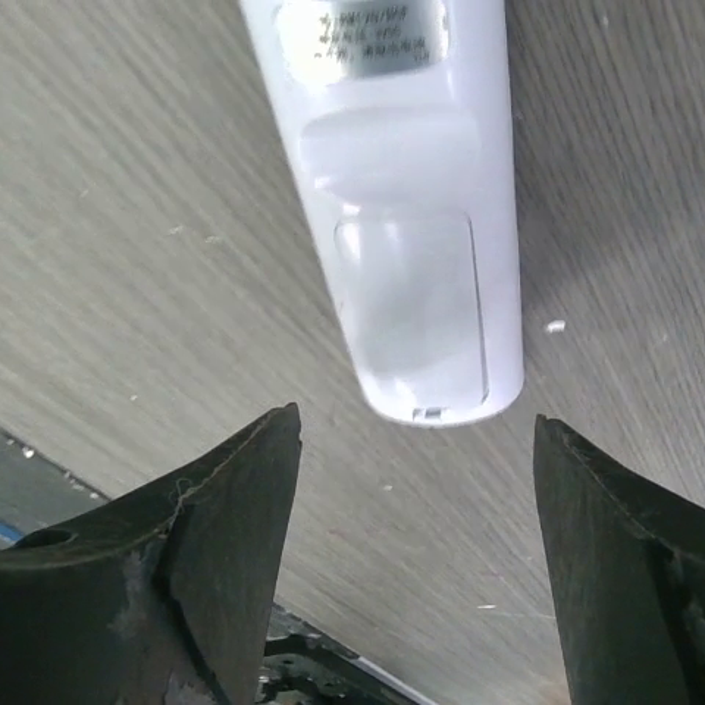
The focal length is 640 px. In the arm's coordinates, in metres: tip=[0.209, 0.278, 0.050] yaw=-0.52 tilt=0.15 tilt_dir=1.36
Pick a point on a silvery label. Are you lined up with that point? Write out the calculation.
Silvery label: at (351, 40)
Going straight down, the gripper lands at: (417, 384)
Gap right in the image ~ -0.009 m
Gap up in the image ~ 0.082 m
Image right, in the arm's axes = (cos(yaw), sin(yaw)) = (cos(-0.52), sin(-0.52)) = (0.868, -0.497)
Image up, in the arm's axes = (-sin(yaw), cos(yaw)) = (0.497, 0.868)
Move = gap right * image right + gap up * image up = -0.009 * (0.868, -0.497) + 0.082 * (0.497, 0.868) = (0.033, 0.076) m
New position = tip + move = (0.209, 0.278) + (0.033, 0.076) = (0.242, 0.354) m
Length of the move = sqrt(0.033**2 + 0.076**2) = 0.083 m
Lined up (within 0.02 m)? 0.083 >= 0.02, so no
